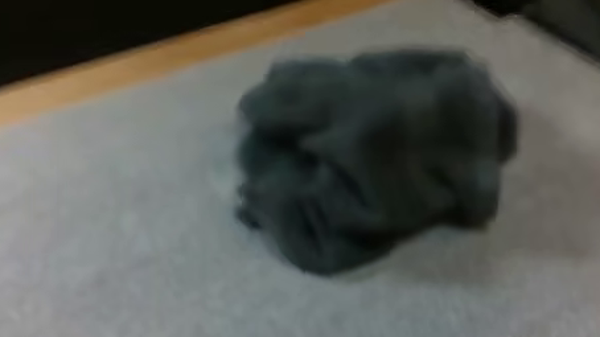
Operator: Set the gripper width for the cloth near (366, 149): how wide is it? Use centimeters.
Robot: 20.0 centimeters
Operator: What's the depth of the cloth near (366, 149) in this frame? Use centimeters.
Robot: 56.1 centimeters
